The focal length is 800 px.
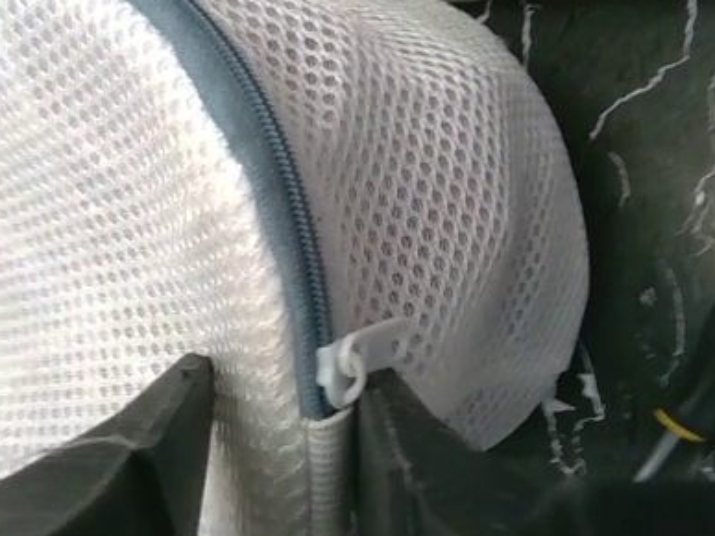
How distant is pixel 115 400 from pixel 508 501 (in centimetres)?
10.4

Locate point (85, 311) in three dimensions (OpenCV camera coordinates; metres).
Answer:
(-0.056, 0.009, 0.163)

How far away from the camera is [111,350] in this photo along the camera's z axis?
16.0cm

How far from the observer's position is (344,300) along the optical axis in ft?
0.43

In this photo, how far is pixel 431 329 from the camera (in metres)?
0.15

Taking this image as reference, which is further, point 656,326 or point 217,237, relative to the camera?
point 656,326

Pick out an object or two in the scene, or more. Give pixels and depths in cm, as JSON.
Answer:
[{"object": "bag", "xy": [71, 194], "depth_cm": 15.4}]

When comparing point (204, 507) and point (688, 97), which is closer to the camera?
point (204, 507)

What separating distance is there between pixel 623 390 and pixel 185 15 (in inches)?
6.50

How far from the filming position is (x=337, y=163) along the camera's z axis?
13.7cm

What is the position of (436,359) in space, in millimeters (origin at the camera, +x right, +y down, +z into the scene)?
(15, 18, 156)

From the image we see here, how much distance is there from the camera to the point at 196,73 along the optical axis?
12.2 centimetres

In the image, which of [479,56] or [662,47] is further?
[662,47]

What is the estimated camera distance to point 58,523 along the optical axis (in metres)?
0.07

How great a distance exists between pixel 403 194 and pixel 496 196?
0.084 feet

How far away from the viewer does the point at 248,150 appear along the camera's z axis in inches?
4.75

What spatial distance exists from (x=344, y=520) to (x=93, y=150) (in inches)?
3.13

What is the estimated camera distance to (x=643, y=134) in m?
0.23
